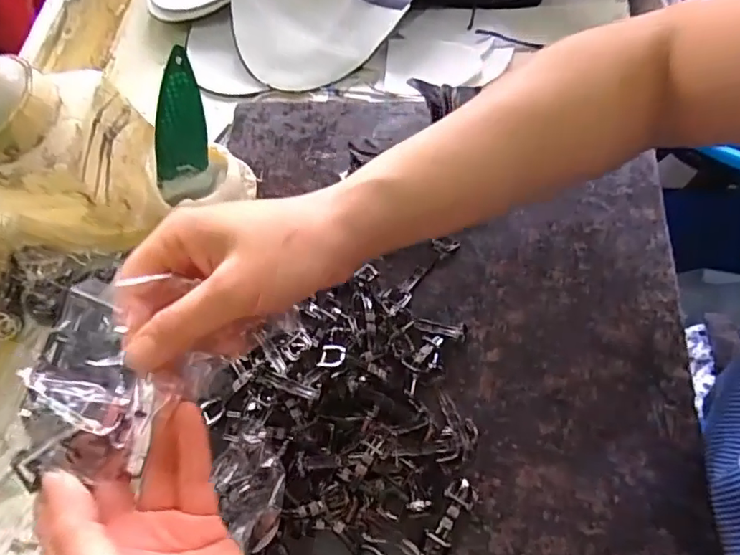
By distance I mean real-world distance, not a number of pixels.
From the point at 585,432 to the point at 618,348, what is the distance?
62 mm

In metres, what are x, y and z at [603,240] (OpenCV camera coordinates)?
(0.174, -0.027, 0.405)

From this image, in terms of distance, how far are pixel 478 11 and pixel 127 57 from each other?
0.372 m

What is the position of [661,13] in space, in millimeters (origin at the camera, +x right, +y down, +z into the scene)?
(163, -147, 305)

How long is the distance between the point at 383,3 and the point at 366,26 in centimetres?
2.7

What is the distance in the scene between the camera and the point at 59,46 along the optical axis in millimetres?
522

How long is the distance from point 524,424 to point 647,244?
0.165 metres

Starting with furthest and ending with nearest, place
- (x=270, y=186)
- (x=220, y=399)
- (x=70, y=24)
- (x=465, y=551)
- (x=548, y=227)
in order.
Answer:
1. (x=70, y=24)
2. (x=270, y=186)
3. (x=548, y=227)
4. (x=220, y=399)
5. (x=465, y=551)

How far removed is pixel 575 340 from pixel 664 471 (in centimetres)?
9.3

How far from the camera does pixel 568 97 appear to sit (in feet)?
0.976

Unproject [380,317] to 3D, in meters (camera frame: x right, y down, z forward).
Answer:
(0.007, 0.028, 0.385)

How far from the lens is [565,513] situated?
326 millimetres

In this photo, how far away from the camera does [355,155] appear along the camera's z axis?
1.321 ft

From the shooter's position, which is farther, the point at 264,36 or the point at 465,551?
the point at 264,36

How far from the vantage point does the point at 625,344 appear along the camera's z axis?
0.369 meters

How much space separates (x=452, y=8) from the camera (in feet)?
1.798

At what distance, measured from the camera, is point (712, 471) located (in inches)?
12.93

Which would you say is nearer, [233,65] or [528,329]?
[528,329]

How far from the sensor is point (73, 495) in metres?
0.223

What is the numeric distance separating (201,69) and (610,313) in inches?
17.69

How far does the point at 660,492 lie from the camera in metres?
0.324

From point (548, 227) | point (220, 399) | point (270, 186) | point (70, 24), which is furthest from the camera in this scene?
point (70, 24)

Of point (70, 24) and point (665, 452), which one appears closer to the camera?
point (665, 452)
